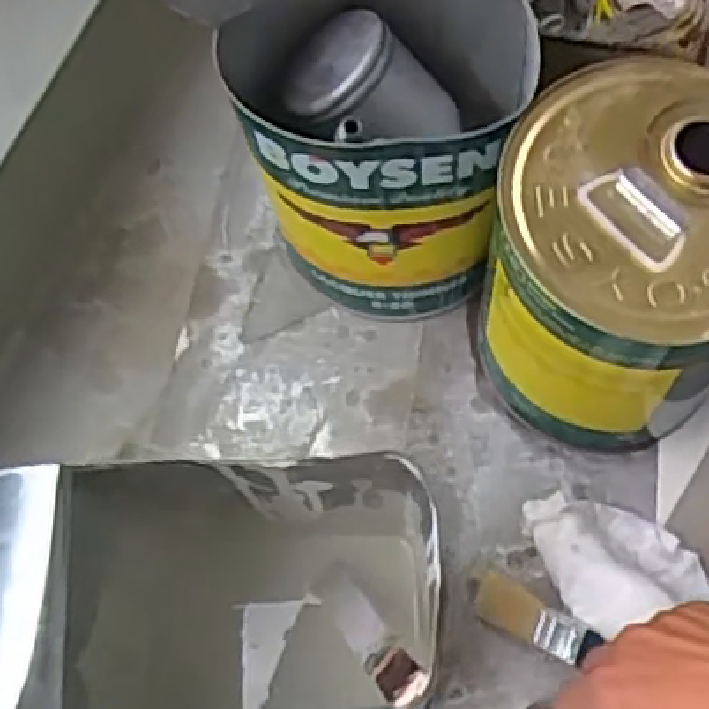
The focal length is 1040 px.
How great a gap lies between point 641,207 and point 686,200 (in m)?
0.025

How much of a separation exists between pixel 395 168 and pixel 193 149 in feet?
0.832

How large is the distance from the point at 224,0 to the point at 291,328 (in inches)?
9.45

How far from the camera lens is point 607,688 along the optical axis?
475 millimetres

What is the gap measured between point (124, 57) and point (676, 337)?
436 millimetres

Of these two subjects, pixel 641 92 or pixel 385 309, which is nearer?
pixel 641 92

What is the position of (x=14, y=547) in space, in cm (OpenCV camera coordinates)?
(-12.9, 7.3, 42.7)

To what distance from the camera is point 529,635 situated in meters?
0.626

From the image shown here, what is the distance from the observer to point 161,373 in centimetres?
72.1

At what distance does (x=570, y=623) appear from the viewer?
60.2cm

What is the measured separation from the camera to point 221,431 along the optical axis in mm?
694

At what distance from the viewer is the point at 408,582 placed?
608 millimetres

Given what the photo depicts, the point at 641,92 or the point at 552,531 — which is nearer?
the point at 641,92

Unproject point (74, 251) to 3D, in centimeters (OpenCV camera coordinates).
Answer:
(-18.7, -7.1, 72.7)

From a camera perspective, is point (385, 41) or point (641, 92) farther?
point (385, 41)

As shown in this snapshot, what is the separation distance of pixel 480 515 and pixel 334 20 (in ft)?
1.048

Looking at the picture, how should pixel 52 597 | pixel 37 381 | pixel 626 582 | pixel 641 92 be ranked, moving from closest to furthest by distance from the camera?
pixel 52 597 → pixel 641 92 → pixel 626 582 → pixel 37 381

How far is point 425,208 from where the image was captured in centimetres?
58.3

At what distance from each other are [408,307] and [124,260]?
20.3cm

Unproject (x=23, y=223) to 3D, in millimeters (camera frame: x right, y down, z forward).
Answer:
(-215, -87, 710)

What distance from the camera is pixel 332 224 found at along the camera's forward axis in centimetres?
60.8

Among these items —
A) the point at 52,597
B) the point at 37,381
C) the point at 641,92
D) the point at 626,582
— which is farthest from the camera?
the point at 37,381

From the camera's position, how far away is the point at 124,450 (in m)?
0.698
